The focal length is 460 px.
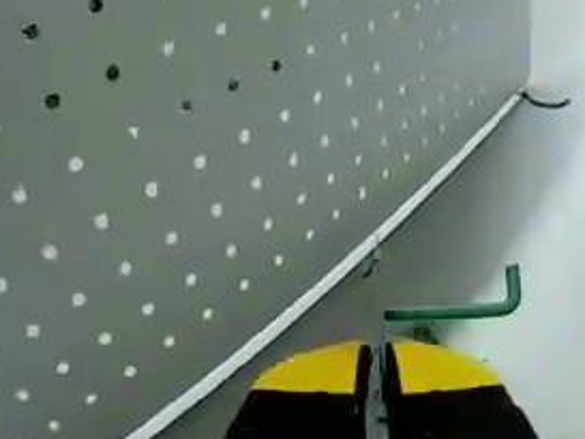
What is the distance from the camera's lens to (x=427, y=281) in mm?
285

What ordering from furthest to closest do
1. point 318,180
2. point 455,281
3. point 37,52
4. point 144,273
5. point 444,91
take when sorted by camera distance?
point 444,91, point 455,281, point 318,180, point 144,273, point 37,52

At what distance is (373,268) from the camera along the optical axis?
301mm

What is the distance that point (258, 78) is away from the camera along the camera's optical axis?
0.663ft

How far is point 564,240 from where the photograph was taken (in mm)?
280

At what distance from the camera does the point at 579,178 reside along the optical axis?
0.326 meters

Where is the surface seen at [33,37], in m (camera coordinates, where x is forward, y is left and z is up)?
(0.128, 0.091, 0.055)

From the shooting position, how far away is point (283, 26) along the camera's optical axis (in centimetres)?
20.0

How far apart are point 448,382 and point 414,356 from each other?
0.014m

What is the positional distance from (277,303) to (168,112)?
0.452 ft

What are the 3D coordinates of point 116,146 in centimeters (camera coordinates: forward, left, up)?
(16.7, 6.9, 2.5)

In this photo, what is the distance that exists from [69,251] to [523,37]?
18.69 inches

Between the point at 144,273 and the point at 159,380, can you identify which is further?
the point at 159,380

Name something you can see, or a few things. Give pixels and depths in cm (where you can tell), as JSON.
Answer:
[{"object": "green hook", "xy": [459, 311]}, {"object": "grey pegboard", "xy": [106, 58], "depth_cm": 15.0}]

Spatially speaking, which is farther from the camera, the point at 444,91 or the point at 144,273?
the point at 444,91

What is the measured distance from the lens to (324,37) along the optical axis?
220 millimetres

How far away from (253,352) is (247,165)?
0.381ft

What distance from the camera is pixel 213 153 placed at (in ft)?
0.659
